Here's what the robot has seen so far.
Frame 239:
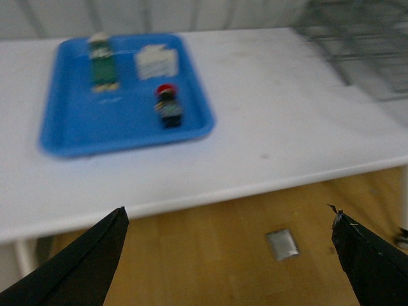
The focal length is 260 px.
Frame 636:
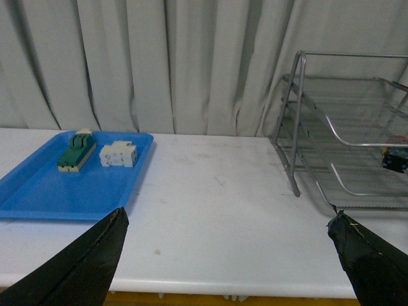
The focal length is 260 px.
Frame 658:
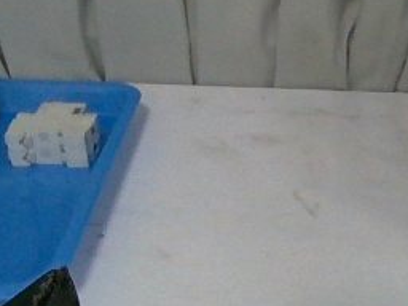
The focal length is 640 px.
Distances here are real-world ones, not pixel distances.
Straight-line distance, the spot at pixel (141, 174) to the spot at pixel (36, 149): 4 inches.
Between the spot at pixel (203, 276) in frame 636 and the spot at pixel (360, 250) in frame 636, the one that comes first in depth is the spot at pixel (360, 250) in frame 636.
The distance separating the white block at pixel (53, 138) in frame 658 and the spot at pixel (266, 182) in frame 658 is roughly 8 inches.
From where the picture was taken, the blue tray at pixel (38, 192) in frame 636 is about 20 inches away.
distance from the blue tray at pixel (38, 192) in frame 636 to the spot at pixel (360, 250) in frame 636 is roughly 23 inches
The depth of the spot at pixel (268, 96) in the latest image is 29 inches.
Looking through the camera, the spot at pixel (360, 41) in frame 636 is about 23 inches away.
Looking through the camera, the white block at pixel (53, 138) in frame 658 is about 24 inches away.
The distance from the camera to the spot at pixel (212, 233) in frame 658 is 21 inches.
